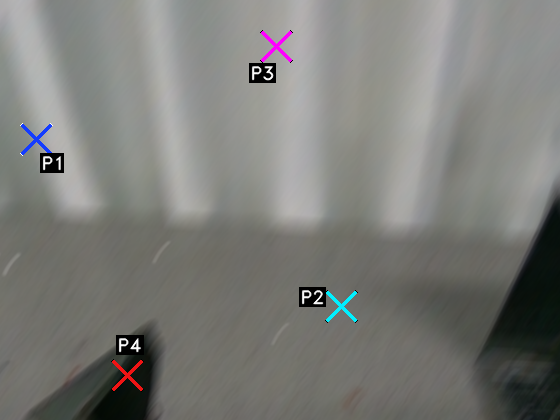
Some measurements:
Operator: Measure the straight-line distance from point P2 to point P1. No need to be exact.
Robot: 440 mm
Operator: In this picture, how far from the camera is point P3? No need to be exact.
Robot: 542 mm
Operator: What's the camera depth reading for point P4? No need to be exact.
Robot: 83 mm
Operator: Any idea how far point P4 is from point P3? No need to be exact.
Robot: 505 mm
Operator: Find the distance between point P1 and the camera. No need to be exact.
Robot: 635 mm
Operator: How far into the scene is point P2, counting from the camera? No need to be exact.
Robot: 495 mm
